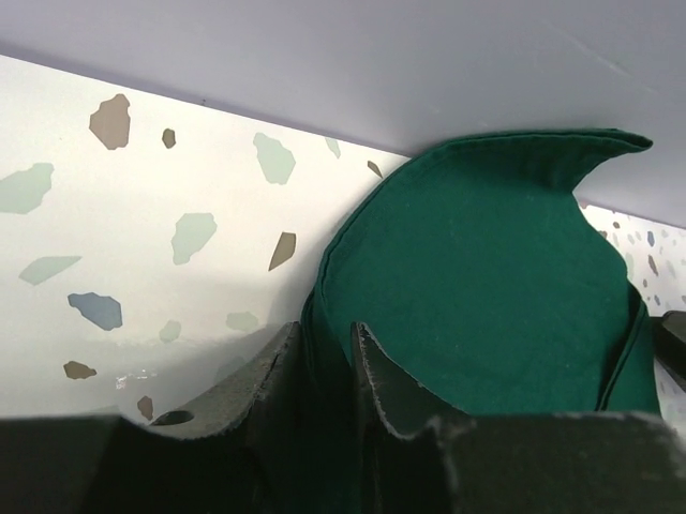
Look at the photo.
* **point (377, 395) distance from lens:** 8.5 cm
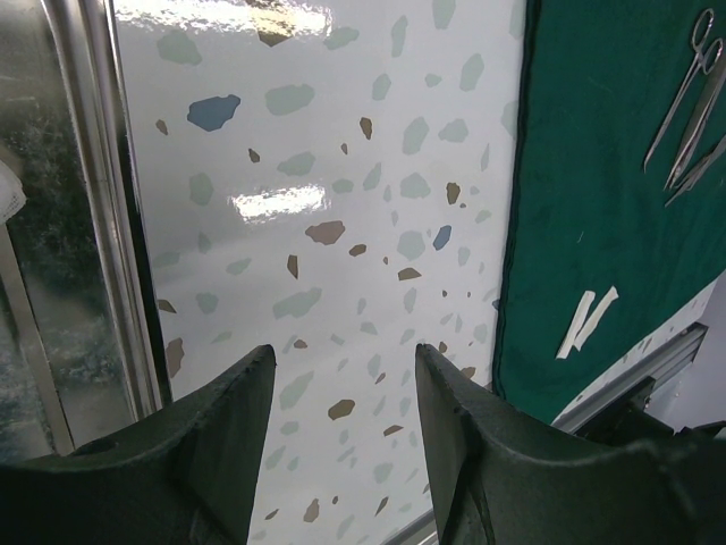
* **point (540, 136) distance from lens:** 27.0 cm
